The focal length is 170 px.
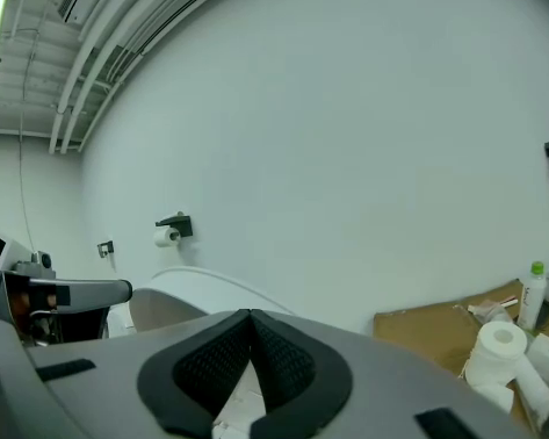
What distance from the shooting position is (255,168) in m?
0.638

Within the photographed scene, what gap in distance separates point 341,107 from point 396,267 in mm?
539

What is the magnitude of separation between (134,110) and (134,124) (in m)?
0.140

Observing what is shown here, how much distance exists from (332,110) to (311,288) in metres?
0.609

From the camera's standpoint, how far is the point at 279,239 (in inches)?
24.57

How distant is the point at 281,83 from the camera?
57.8cm

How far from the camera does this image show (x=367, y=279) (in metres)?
0.525

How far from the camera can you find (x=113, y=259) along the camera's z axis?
1172mm

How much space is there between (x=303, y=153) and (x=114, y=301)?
0.605m

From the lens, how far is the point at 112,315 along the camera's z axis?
0.677 metres

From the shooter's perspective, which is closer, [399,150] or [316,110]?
[399,150]

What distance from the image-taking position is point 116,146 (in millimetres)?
1066

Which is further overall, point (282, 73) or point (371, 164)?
point (282, 73)

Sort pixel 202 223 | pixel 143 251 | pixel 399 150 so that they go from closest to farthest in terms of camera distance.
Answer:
1. pixel 399 150
2. pixel 202 223
3. pixel 143 251

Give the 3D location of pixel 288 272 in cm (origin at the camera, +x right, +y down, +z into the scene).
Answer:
(5.3, 19.0, 61.8)

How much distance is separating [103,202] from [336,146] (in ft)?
6.286

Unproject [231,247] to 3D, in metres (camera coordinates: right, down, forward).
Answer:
(-0.176, 0.118, 0.699)

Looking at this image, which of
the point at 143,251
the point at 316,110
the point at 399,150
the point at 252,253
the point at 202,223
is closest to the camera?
the point at 399,150

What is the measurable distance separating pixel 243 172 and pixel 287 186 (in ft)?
0.614

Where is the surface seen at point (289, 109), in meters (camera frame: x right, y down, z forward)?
(0.063, -0.395, 0.577)

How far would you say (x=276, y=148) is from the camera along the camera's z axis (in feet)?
1.984

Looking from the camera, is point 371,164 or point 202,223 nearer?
point 371,164

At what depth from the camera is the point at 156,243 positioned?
717 millimetres
